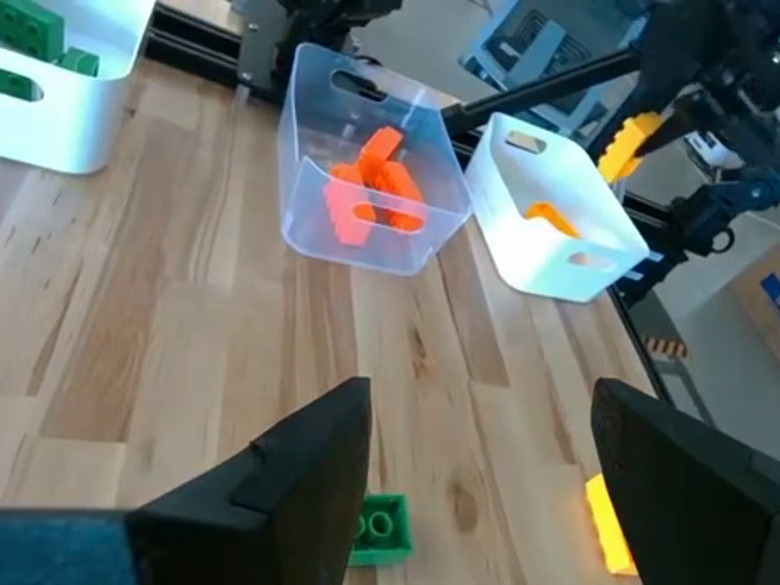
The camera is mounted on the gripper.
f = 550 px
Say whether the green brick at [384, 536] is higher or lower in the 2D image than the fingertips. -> lower
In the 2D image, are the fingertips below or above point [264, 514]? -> above
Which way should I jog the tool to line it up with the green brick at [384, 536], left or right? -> left
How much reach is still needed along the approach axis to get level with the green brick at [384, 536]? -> approx. 13.7 cm
